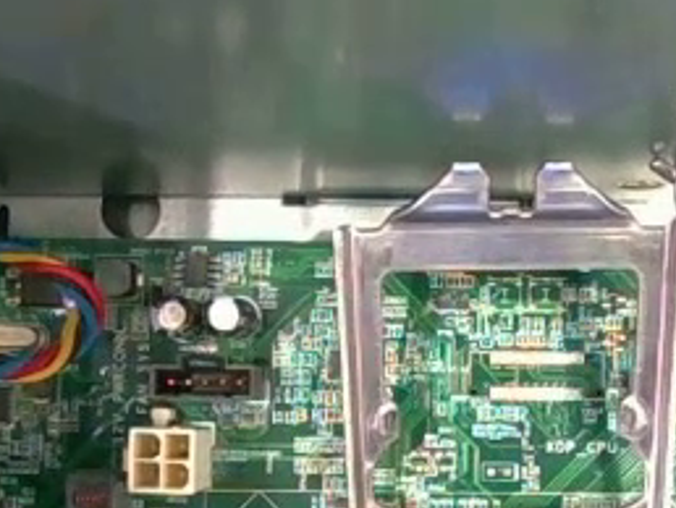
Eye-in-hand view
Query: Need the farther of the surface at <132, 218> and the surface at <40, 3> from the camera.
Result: surface at <132, 218>
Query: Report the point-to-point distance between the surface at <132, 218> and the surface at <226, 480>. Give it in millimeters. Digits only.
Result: 47
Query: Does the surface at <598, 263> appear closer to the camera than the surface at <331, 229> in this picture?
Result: Yes.
